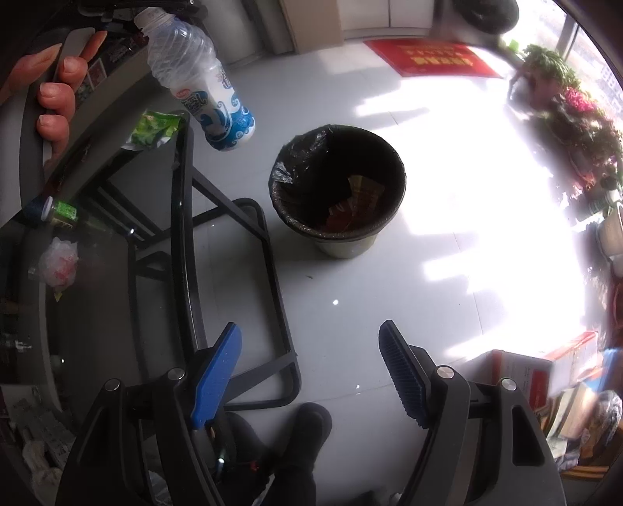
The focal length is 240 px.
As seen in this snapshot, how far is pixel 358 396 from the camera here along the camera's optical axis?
1.994ft

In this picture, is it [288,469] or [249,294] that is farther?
[249,294]

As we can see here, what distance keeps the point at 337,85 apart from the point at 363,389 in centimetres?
120.8

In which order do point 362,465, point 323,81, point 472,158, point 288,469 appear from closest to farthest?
point 288,469
point 362,465
point 472,158
point 323,81

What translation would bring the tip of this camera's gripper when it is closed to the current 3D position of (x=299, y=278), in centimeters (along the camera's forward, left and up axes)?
(58.3, 3.4, -0.4)

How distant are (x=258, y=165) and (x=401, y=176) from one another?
1.913 ft

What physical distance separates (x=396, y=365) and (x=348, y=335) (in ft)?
1.925

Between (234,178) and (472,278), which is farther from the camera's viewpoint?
(234,178)

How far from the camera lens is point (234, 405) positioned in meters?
0.652

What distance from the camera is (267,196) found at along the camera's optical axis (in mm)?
793

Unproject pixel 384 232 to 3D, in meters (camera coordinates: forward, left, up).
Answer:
(0.695, -0.225, 0.095)

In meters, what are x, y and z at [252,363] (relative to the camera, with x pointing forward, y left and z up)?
(0.682, 0.180, -0.307)

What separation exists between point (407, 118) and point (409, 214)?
1.452 ft

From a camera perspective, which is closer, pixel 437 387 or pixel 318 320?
pixel 437 387

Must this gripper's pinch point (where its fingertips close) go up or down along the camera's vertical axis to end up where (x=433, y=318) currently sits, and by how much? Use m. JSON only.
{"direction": "down", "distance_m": 0.119}

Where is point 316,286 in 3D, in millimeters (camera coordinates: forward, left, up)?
(698, -17, -65)

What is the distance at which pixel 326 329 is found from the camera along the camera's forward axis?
2.187 feet

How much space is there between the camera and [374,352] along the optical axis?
24.76 inches

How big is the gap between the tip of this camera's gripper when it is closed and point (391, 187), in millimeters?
438

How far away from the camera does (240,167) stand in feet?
2.778

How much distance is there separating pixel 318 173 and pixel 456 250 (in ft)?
1.562

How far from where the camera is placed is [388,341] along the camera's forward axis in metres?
0.104

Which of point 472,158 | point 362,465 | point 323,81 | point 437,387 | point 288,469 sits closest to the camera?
point 437,387

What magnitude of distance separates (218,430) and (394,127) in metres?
1.011

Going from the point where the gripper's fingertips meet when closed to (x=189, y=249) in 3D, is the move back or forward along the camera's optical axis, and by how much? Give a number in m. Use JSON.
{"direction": "forward", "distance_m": 0.167}

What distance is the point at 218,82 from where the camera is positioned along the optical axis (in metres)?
0.164

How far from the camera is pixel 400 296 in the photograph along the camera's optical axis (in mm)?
649
